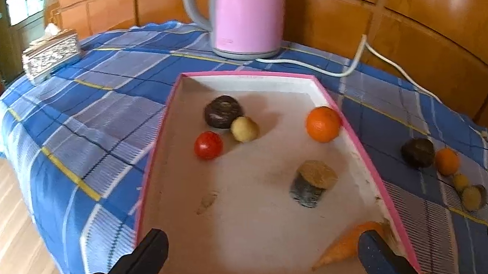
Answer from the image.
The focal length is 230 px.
straight-line distance the carrot located at (343, 248) to the cherry tomato located at (209, 143): 14.2 centimeters
the cherry tomato grip opening: 2.6 centimeters
range to the carrot: 14.9 centimeters
